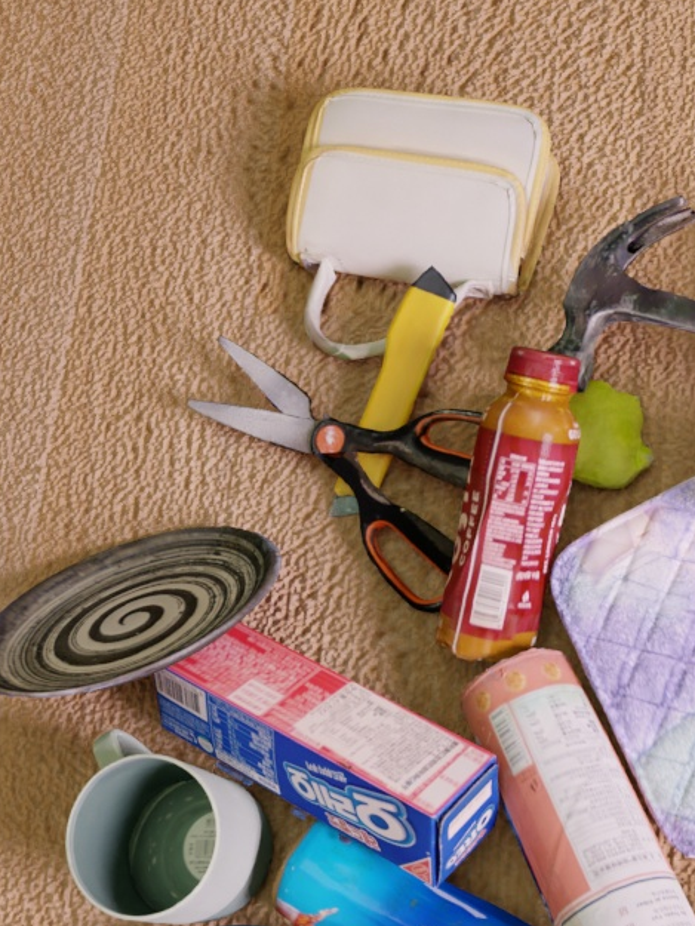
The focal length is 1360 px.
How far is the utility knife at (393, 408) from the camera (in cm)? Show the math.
Edge pixels: (439, 272), (340, 516)
Physical span across the view: about 16.3 cm
Span in pixels = sqrt((439 - 340)^2 + (516 - 272)^2) = 263 px
Depth = focal length * physical span / span in pixels = 1360 * 16.3 / 263 = 84.3 cm
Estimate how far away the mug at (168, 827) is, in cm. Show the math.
Edge pixels: (64, 839), (272, 839)
Physical span across the view: about 11.3 cm
Span in pixels = 272 - 64 = 208 px
Depth = focal length * physical span / span in pixels = 1360 * 11.3 / 208 = 73.9 cm
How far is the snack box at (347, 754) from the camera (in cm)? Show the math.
Edge pixels: (173, 663), (484, 839)
Physical span across the view: about 19.4 cm
Span in pixels = sqrt((484 - 173)^2 + (839 - 663)^2) = 357 px
Depth = focal length * physical span / span in pixels = 1360 * 19.4 / 357 = 73.9 cm
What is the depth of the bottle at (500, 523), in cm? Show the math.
Edge pixels: (544, 350), (480, 661)
Physical span across the view: about 17.8 cm
Span in pixels = sqrt((544 - 480)^2 + (661 - 350)^2) = 318 px
Depth = focal length * physical span / span in pixels = 1360 * 17.8 / 318 = 76.1 cm
